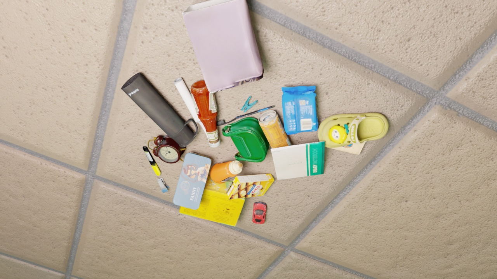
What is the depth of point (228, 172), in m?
1.077
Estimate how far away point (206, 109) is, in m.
0.983
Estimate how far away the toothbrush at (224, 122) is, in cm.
102.8
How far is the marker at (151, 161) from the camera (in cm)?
118.8
